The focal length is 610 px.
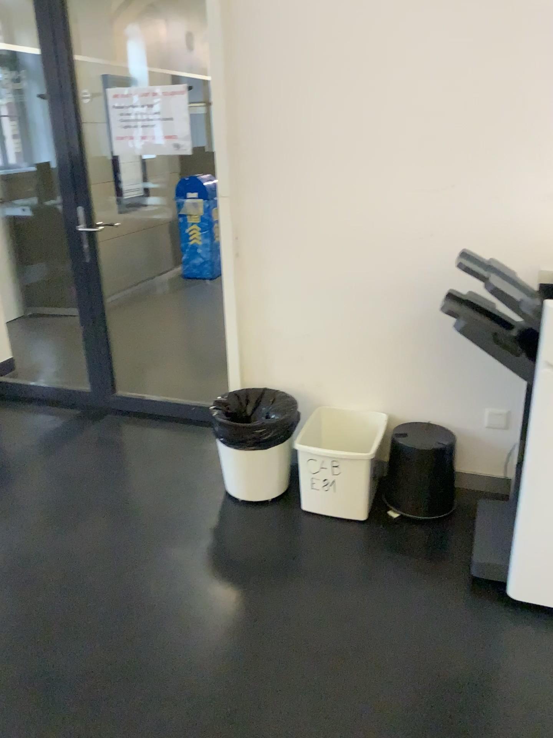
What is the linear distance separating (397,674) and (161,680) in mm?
677

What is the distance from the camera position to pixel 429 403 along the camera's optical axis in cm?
260

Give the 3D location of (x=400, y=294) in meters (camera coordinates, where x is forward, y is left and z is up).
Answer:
(2.48, -0.51, 0.27)

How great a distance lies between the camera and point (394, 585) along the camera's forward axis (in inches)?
83.0

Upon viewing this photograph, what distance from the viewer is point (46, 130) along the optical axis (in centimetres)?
308

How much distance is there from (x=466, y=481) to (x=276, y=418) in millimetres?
864

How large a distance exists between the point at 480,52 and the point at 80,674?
2.37 metres

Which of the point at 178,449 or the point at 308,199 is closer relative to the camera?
the point at 308,199

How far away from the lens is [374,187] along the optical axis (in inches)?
93.1

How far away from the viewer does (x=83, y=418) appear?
11.4ft

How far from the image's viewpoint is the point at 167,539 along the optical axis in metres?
2.38

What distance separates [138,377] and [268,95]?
2.17 meters

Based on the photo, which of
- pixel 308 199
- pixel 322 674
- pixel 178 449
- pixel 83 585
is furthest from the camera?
pixel 178 449

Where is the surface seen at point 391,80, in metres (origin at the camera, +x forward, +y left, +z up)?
(2.22, -0.42, 1.01)

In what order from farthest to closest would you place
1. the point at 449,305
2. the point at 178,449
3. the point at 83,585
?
the point at 178,449
the point at 83,585
the point at 449,305

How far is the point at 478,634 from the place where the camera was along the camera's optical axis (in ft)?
6.19

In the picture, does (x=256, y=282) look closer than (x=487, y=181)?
No

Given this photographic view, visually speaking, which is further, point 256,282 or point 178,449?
point 178,449

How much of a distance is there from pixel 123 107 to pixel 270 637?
2406 mm

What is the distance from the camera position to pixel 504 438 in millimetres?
2467

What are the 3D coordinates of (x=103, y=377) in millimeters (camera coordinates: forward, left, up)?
(3455, 967, -94)

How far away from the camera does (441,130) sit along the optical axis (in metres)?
2.22

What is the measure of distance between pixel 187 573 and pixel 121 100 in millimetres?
2165
